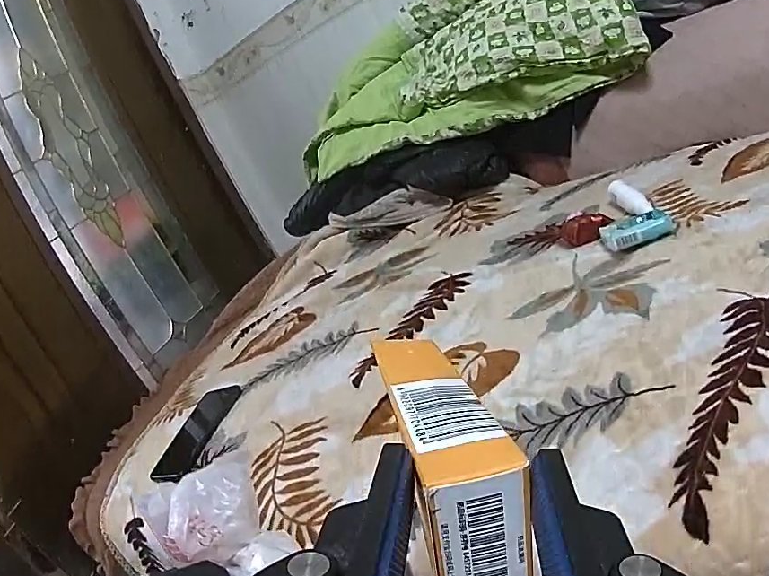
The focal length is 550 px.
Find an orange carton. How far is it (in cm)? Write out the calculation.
Position in the image: (474, 486)
Edges: (416, 485), (524, 456)
Size in pixels = √((524 - 416)² + (485 - 456)²) = 112 px
True size ≈ 2.4 cm
Distance = focal length · true size / size in pixels = 550 · 2.4 / 112 = 11.8 cm
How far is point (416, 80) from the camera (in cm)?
103.2
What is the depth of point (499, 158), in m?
0.95
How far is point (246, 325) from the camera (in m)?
0.92
